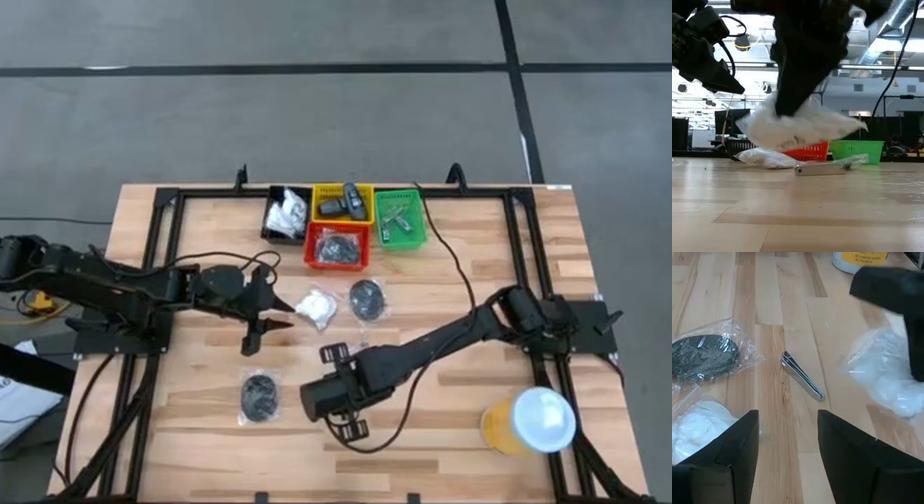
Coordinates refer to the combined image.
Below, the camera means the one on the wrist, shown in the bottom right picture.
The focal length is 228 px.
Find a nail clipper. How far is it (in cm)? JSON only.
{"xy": [802, 377], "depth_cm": 27.6}
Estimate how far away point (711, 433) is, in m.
0.210
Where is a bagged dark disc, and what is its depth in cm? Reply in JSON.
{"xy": [700, 357], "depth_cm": 29.1}
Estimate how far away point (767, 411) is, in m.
0.256
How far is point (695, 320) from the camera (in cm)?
35.0
